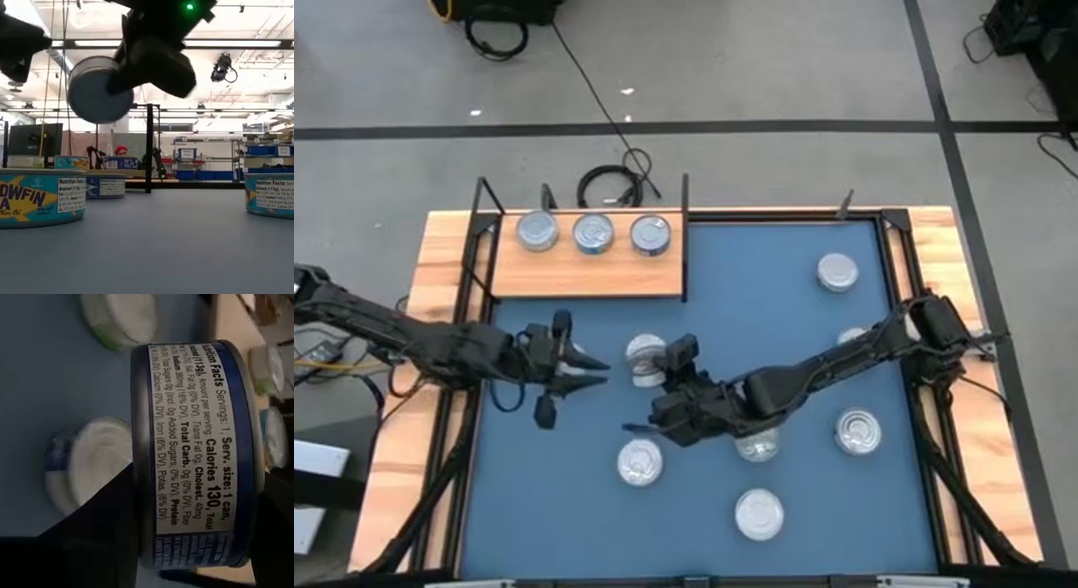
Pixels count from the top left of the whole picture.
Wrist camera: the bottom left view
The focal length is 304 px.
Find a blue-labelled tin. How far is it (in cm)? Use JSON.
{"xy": [197, 453], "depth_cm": 8.0}
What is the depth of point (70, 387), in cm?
25.2
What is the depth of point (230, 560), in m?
0.090
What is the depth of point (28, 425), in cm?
21.8
